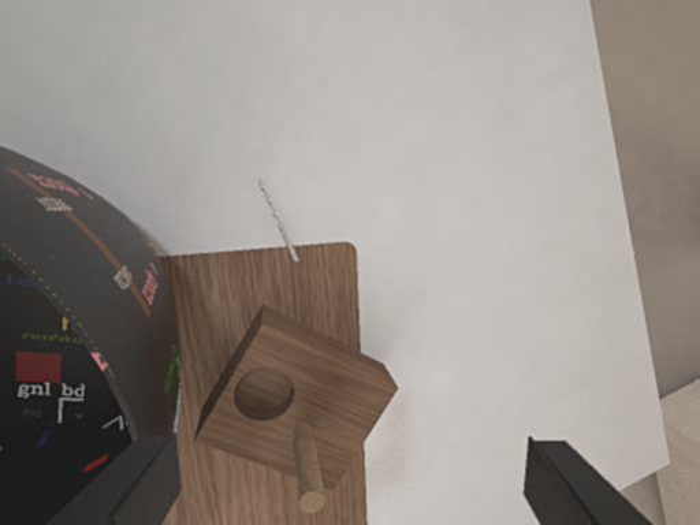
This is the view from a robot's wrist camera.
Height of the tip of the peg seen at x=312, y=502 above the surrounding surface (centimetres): 6 cm
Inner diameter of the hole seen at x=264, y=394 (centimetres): 4 cm
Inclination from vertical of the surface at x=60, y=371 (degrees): 90 degrees
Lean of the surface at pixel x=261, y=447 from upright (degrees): 90 degrees
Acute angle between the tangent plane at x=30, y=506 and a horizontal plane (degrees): 78 degrees
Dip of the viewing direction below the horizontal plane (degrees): 72 degrees
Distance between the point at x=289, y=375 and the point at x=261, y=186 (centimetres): 13 cm
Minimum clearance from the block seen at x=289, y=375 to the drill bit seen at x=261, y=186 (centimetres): 4 cm
